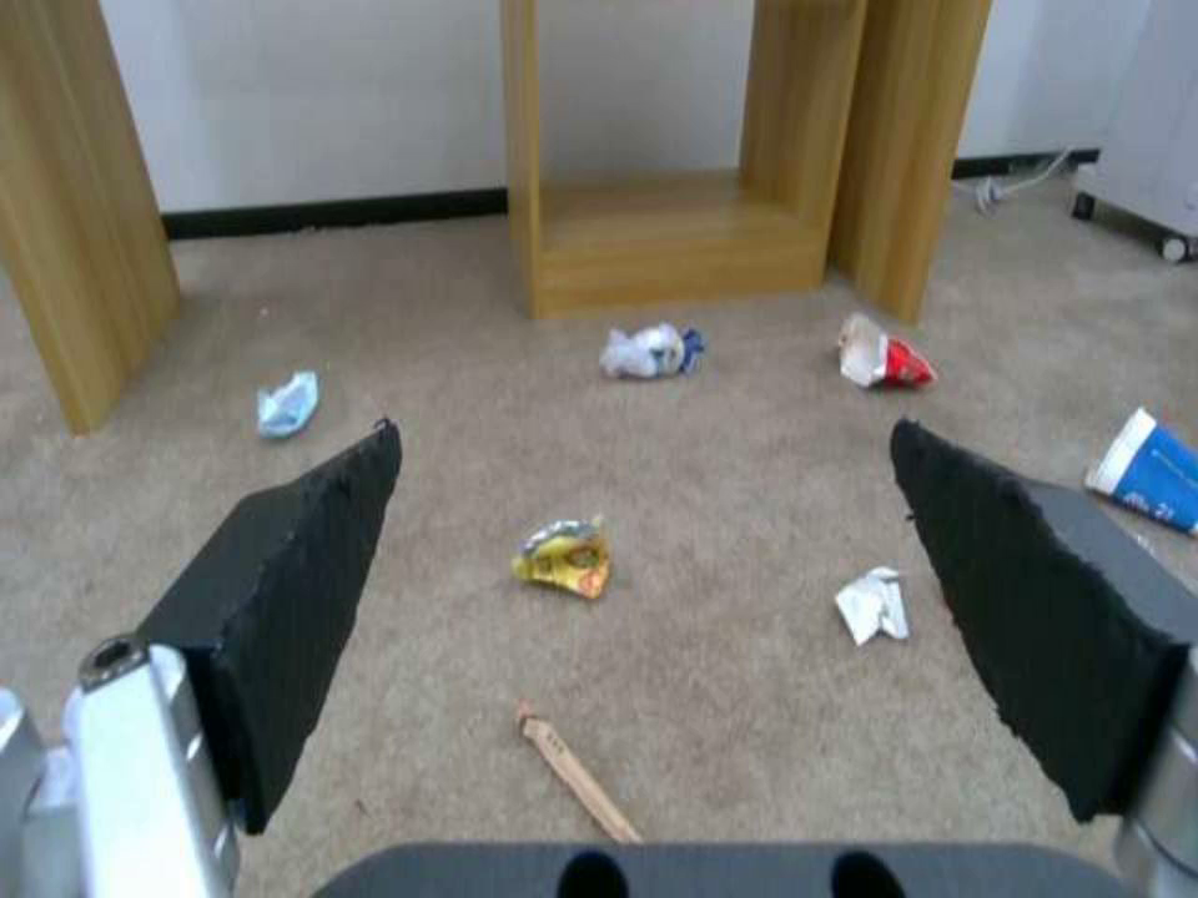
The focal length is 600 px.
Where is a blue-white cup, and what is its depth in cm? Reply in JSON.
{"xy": [1148, 470], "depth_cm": 71.2}
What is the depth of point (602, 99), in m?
1.404
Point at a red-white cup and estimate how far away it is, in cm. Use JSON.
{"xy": [882, 357], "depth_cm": 89.3}
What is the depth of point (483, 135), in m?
1.384
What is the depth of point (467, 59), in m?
1.319
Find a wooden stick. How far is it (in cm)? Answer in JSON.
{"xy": [577, 772], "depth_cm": 48.4}
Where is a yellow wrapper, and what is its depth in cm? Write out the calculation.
Pixel: (565, 556)
Edge pixels: (510, 565), (610, 556)
Size in the image = √((610 - 510)² + (565 - 556)²) = 100 px
Physical size ≈ 10.5 cm
Depth = focal length × physical size / size in the image = 600 × 10.5 / 100 = 63.0 cm
